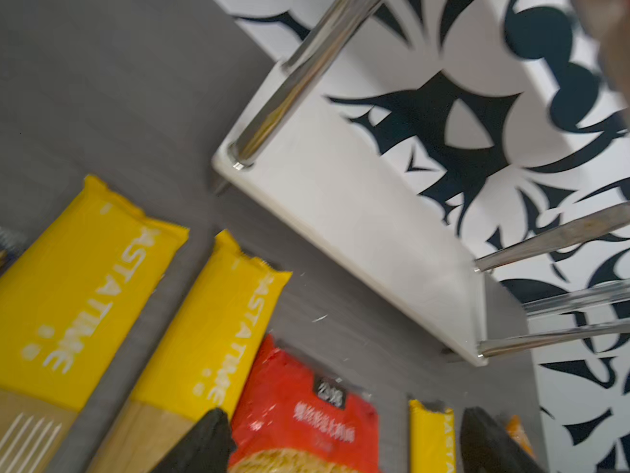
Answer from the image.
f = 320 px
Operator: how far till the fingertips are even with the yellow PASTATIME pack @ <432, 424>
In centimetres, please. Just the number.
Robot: 23.7
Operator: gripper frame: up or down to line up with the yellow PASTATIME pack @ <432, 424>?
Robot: down
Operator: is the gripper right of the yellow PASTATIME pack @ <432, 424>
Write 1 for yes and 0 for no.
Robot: 0
